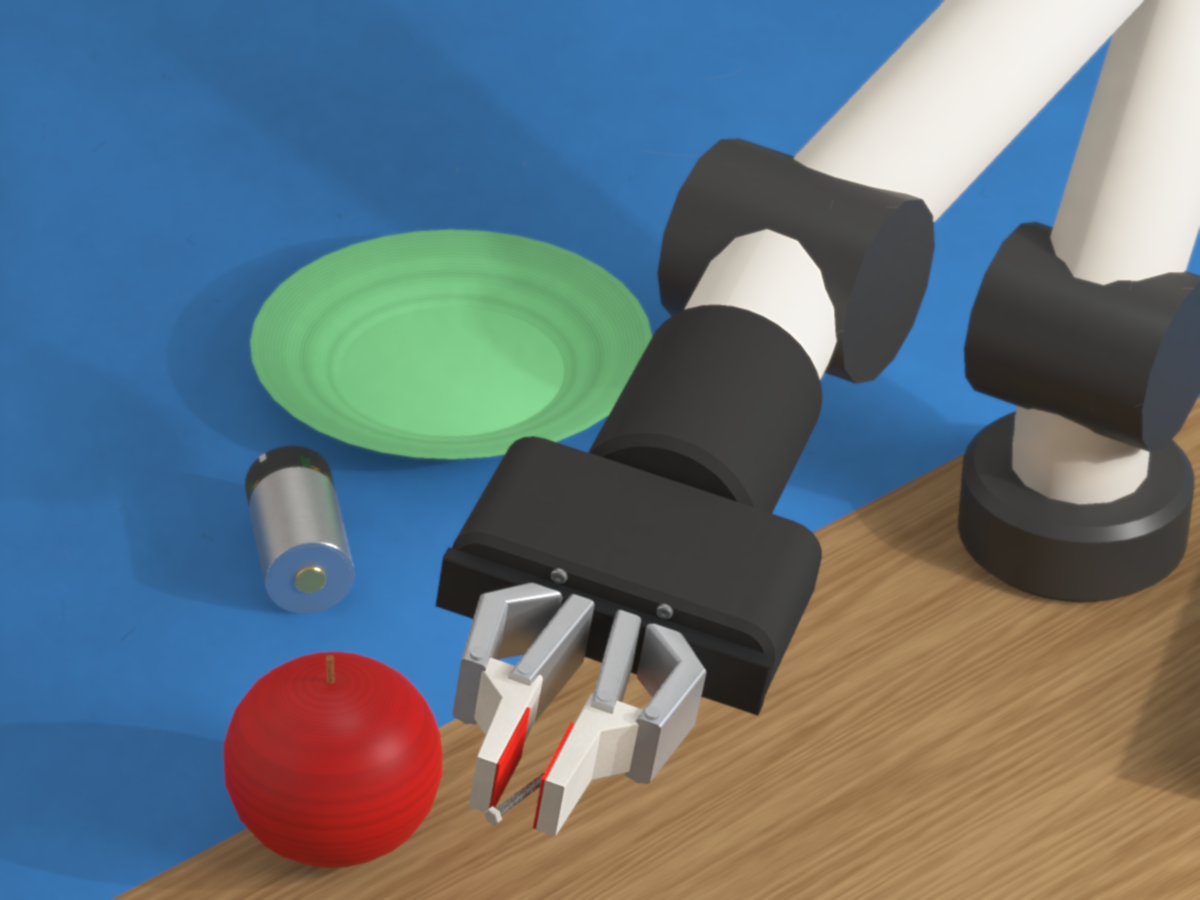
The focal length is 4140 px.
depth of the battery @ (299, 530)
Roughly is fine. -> ~1.5 metres
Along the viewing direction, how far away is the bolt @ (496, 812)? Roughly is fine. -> ~1.2 metres
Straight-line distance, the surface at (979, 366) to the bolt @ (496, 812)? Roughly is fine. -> ~0.4 metres
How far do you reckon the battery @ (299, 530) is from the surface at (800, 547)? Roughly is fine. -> ~0.3 metres
